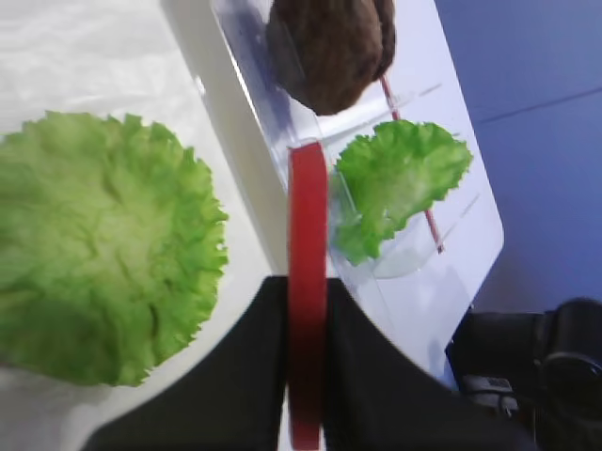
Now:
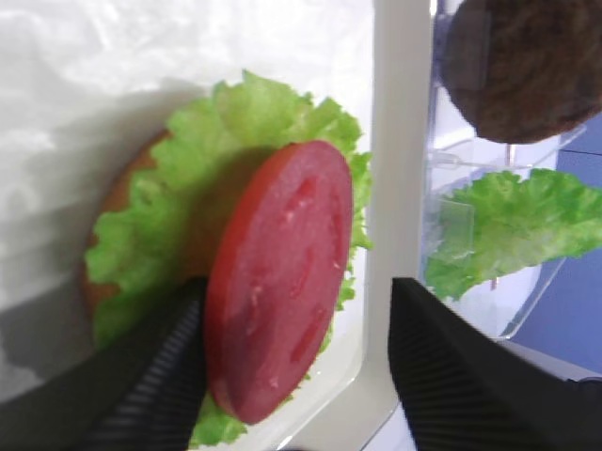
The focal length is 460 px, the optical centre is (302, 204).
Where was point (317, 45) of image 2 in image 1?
[132, 85]
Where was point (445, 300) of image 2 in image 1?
[363, 260]
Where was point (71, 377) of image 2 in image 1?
on the gripper
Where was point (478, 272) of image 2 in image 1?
[374, 226]
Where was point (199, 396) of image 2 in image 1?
on the gripper
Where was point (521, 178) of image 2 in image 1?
[369, 136]
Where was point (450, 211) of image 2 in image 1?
[330, 183]
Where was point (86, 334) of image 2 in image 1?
out of view
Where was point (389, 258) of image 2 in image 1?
[276, 231]
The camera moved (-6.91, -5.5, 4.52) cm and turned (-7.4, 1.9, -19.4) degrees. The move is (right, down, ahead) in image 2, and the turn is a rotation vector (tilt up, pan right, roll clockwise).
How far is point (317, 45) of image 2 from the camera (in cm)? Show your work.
Match in image 1: (132, 85)
Lens distortion: small
Without the rotation = (132, 85) rotated by (7.4, -1.9, 19.4) degrees = (168, -38)
Parallax in x = 168 - 317 = -149 px
Pixels from centre = 168 - 302 = -134 px
Depth = (focal length * move right - pixels from centre * move ahead) / parallax = (460 * (-6.91) - (-134) * 4.52) / (-149) = (-3178.6 - (-605.68)) / (-149) = -2572.92 / (-149) = 17.3 cm
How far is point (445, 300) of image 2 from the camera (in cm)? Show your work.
Match in image 1: (363, 260)
Lens distortion: small
Without the rotation = (363, 260) rotated by (7.4, -1.9, 19.4) degrees = (335, 216)
Parallax in x = 335 - 445 = -110 px
Pixels from centre = 335 - 302 = 33 px
Depth = (focal length * move right - pixels from centre * move ahead) / parallax = (460 * (-6.91) - 33 * 4.52) / (-110) = (-3178.6 - 149.16) / (-110) = -3327.76 / (-110) = 30.3 cm
